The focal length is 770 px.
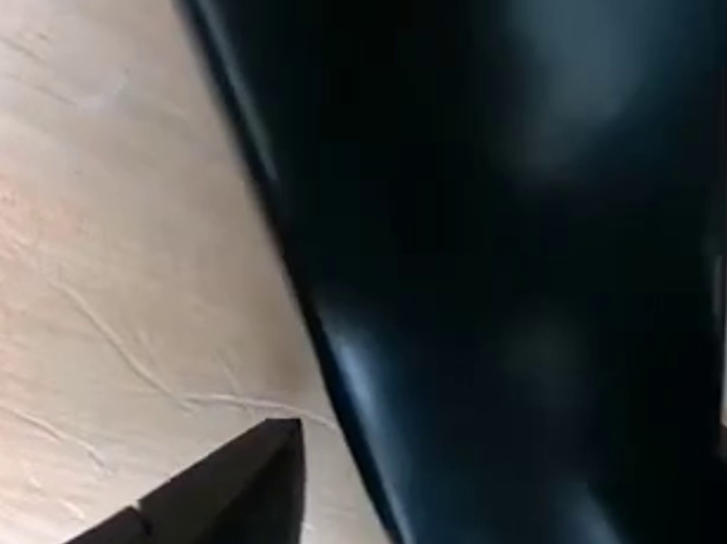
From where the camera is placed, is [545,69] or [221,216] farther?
[221,216]

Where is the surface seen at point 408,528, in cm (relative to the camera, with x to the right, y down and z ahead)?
(0.5, 3.1, 9.0)

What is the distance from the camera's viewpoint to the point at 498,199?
7.4 centimetres

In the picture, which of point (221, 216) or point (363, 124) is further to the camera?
point (221, 216)

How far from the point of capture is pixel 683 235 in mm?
79

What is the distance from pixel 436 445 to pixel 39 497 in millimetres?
61

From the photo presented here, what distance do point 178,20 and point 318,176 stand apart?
27mm

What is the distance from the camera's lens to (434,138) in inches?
2.84

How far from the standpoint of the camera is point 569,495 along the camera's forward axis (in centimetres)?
8.7

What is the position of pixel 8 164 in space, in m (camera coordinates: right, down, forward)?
(-0.041, -0.012, 0.091)

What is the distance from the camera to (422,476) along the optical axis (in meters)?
0.086

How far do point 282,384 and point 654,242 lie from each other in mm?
54

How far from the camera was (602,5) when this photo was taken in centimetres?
6.8

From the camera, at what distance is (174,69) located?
0.292 ft

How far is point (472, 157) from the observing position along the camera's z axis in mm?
72

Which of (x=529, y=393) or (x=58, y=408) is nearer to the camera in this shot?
(x=529, y=393)

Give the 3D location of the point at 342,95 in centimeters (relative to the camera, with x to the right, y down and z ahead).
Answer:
(-0.2, -1.6, 7.2)

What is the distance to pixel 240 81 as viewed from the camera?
7.4cm

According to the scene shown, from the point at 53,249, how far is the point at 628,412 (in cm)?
7.1

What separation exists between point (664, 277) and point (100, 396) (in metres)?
0.073

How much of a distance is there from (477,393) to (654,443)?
2.2 centimetres
